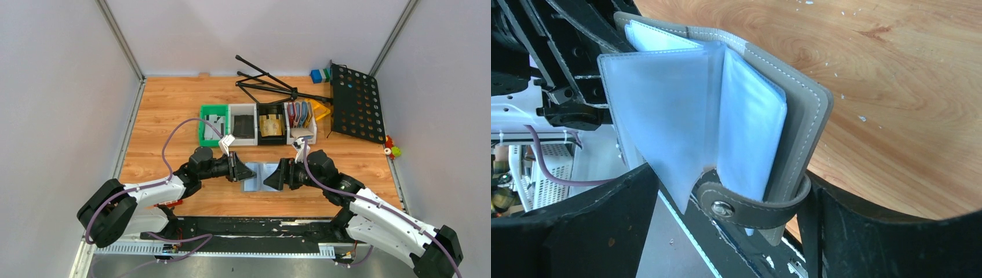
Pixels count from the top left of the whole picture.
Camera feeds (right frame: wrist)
end effector tip to the grey strap located at x=752, y=208 distance: 6 centimetres
